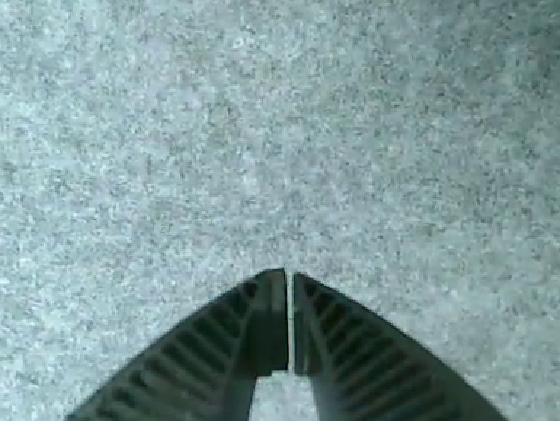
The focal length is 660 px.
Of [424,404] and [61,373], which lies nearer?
[424,404]

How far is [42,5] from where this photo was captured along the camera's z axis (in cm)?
21.8

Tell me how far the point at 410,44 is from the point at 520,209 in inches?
2.42

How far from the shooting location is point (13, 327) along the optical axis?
250 millimetres

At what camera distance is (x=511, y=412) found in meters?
0.219

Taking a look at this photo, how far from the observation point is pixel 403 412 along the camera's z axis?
9.3cm

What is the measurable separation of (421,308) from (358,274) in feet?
0.076

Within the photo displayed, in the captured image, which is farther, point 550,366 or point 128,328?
point 128,328

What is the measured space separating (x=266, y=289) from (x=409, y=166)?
93mm

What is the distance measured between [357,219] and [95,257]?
0.094 metres

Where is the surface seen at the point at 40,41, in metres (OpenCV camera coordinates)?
(-0.079, -0.056, 0.221)

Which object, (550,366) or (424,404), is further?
(550,366)

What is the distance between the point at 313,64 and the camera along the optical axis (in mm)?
204

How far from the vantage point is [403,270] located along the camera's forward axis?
0.214m

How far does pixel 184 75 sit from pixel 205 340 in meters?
0.122

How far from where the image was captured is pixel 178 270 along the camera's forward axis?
0.758ft

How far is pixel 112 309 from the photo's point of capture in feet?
0.788

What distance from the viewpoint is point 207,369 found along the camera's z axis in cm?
10.4

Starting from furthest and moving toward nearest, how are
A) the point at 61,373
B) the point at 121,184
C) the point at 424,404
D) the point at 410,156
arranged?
1. the point at 61,373
2. the point at 121,184
3. the point at 410,156
4. the point at 424,404

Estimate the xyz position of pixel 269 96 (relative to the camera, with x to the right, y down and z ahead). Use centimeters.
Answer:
(-0.3, -3.6, 20.9)

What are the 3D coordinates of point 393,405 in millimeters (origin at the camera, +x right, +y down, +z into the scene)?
(16, 28, 95)

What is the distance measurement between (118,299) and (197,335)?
133mm

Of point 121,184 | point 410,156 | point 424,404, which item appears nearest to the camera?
point 424,404
